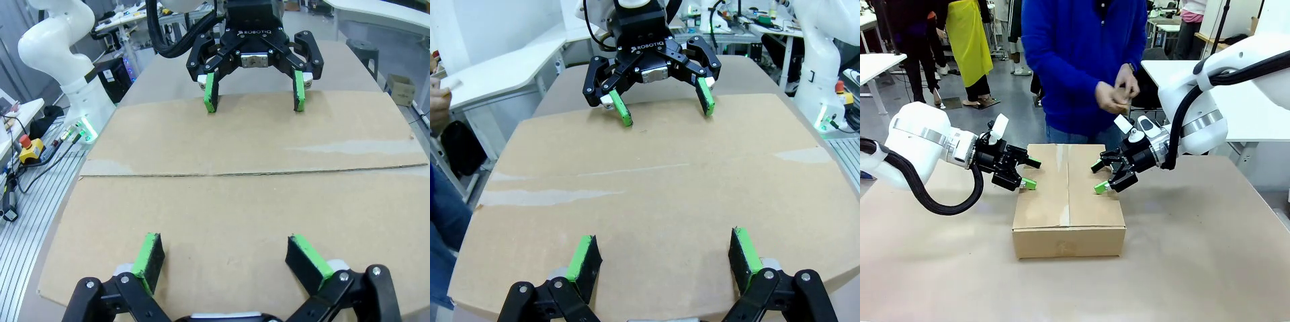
Where along the depth axis is the box at column 249, row 174, counting from the camera? Report lengths in metres. Roughly is fine. 0.19
Where along the depth axis is the point at column 375, row 210, counting from the camera? Report lengths in metres. Roughly is fine. 0.16
Where along the depth axis is the point at column 99, row 214, counting from the camera? Report lengths in metres. Roughly is fine. 0.19
Where along the depth axis is the point at column 4, row 164, counting from the camera? Report lengths in metres. Roughly is fine. 0.66
Where along the depth axis is the point at column 21, row 222, counting from the camera? Report lengths in metres. Roughly is fine. 0.53
Where along the depth axis is the point at column 278, row 125, counting from the camera? Report lengths in metres. Roughly is fine. 0.23
